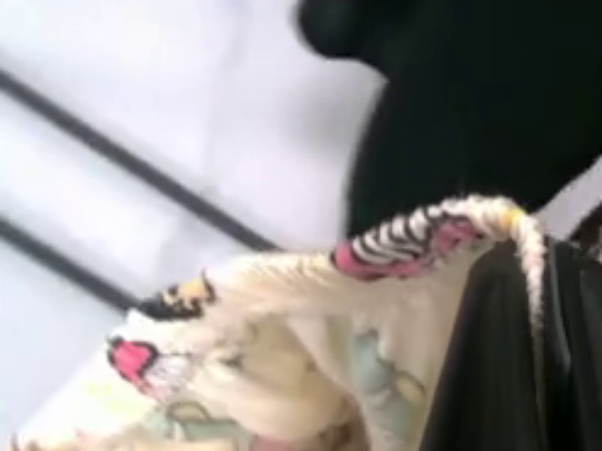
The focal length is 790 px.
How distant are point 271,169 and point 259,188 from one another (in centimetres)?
3.2

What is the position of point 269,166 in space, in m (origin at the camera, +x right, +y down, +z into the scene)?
(-0.033, -0.069, 0.996)

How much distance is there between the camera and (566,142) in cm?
35.3

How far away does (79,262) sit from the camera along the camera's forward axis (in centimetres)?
89.0

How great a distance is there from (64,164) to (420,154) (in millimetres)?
569

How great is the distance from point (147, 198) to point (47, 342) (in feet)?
0.632

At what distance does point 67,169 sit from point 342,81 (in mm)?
367

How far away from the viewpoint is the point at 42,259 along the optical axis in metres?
0.881

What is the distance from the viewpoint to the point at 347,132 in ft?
3.444

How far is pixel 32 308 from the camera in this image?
0.856 m

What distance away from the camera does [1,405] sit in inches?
31.78

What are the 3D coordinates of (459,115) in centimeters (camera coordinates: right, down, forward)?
(8.5, -5.9, 42.0)

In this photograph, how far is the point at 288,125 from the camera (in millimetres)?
1031

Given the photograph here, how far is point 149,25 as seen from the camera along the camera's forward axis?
1048mm

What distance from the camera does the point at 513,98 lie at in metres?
0.377

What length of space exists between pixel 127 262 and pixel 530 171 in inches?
23.69

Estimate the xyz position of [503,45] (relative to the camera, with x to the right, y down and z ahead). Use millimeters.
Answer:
(98, -88, 380)
